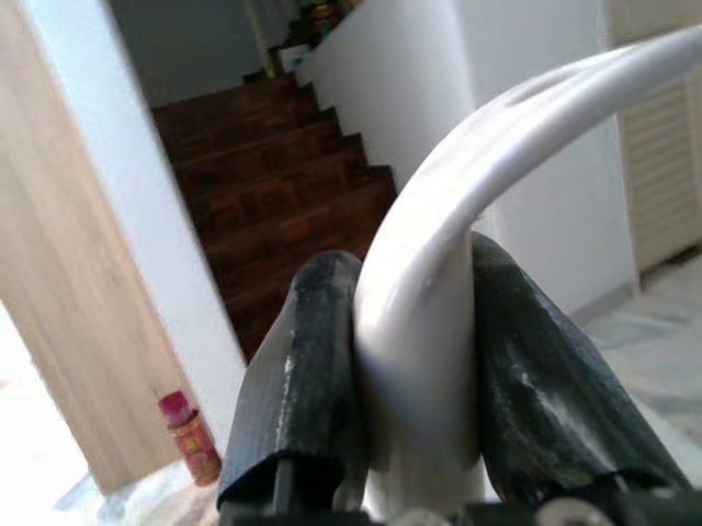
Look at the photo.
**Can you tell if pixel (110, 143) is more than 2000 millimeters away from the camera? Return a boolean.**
false

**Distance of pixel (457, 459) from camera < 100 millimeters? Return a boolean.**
true

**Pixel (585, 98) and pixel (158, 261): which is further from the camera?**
pixel (158, 261)

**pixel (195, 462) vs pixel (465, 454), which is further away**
pixel (195, 462)

